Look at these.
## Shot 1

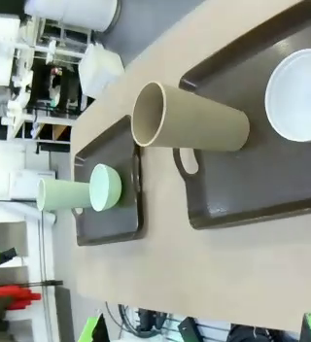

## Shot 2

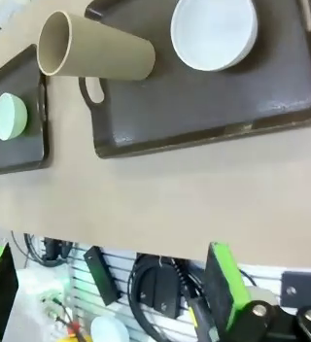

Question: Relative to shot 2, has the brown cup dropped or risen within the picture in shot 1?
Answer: dropped

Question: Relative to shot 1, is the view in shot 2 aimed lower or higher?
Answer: lower

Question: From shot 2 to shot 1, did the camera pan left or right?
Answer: left

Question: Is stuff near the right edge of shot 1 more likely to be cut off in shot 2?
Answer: no

